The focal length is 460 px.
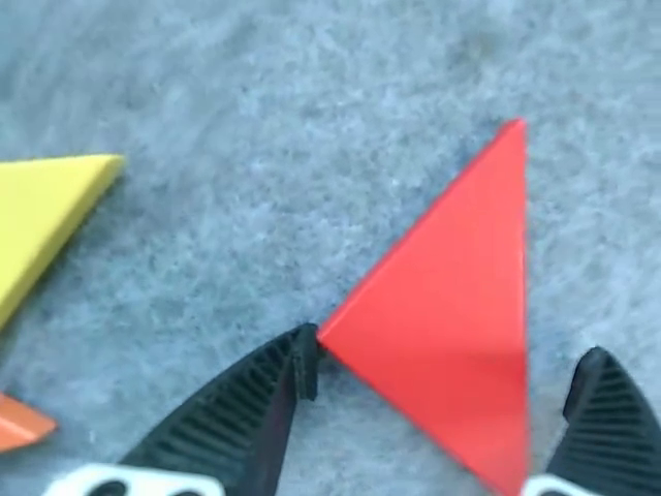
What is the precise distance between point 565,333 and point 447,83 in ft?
0.218

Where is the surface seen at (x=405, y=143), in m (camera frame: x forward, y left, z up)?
(0.108, -0.015, 0.024)

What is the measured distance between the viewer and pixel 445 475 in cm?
11.8

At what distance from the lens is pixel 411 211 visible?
0.360 ft

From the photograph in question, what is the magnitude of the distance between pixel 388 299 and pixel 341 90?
1.90 inches

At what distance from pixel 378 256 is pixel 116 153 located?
6.5 cm

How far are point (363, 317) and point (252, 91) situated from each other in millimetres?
57

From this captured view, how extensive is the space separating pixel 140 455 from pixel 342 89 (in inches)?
3.28

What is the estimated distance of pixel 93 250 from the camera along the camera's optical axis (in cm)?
11.0

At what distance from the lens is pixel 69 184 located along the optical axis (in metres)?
0.100

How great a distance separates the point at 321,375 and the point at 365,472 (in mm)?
28

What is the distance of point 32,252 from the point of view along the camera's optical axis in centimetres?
10.1

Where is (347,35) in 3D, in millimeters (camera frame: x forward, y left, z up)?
(104, -1, 47)

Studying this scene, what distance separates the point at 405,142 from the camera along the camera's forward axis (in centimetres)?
10.7

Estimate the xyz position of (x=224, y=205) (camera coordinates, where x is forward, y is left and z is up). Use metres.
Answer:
(0.109, 0.028, 0.010)

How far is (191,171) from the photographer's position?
108 mm

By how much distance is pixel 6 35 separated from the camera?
10.4 cm

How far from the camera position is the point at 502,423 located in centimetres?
10.8
